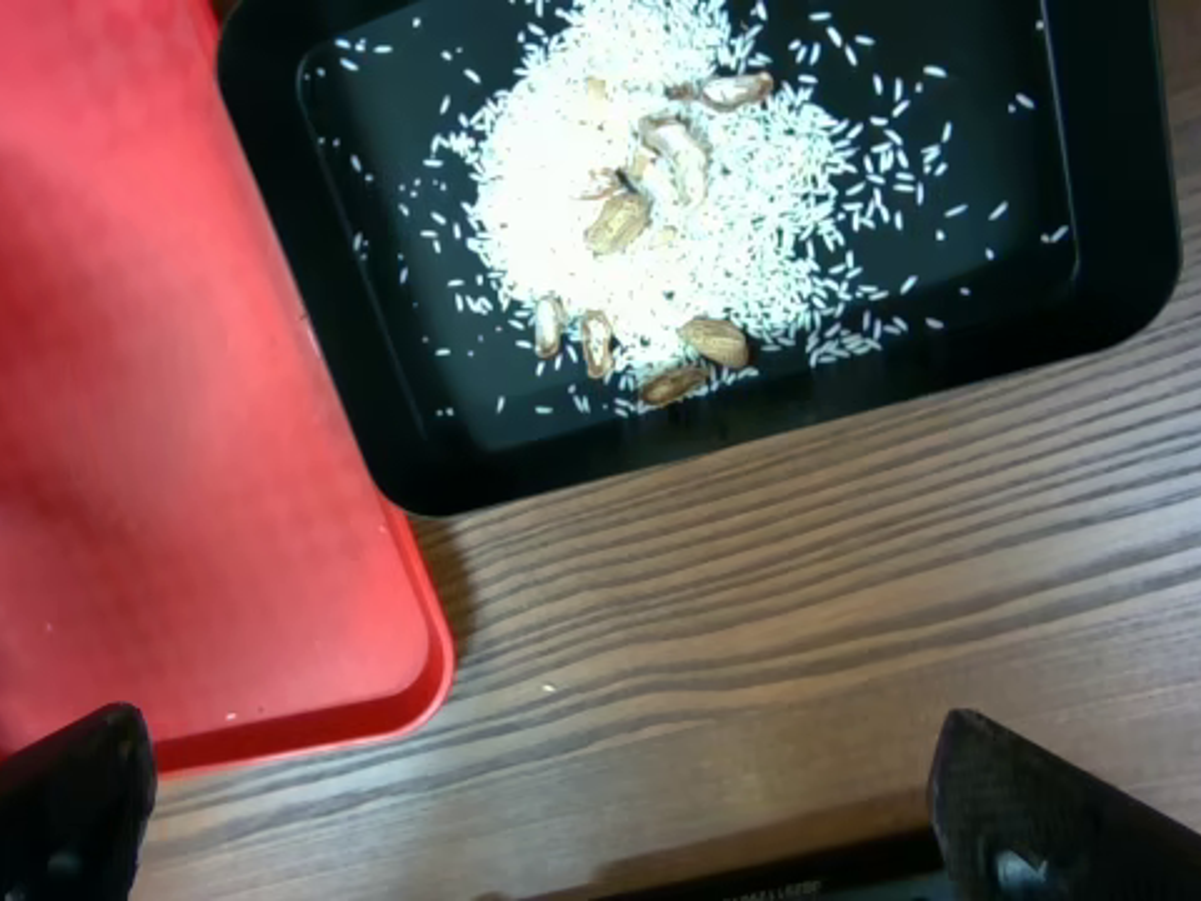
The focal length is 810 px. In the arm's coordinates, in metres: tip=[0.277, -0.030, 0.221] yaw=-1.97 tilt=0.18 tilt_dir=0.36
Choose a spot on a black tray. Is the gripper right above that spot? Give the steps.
Black tray: pixel (1067, 158)
Where the gripper would land: (619, 366)
Error right in the image ≈ 0.146 m
Error up in the image ≈ 0.075 m
Image right, in the arm's axes = (cos(yaw), sin(yaw)) = (cos(-1.97), sin(-1.97)) = (-0.389, -0.921)
Image up, in the arm's axes = (-sin(yaw), cos(yaw)) = (0.921, -0.389)
Move = error right · image right + error up · image up = 0.146 · (-0.389, -0.921) + 0.075 · (0.921, -0.389) = (0.012, -0.164) m
New position = tip + move = (0.277, -0.030) + (0.012, -0.164) = (0.289, -0.194) m
Distance to move = √(0.012² + (-0.164)²) = 0.164 m
Lined up (within 0.02 m)? 0.164 ≥ 0.02, so no
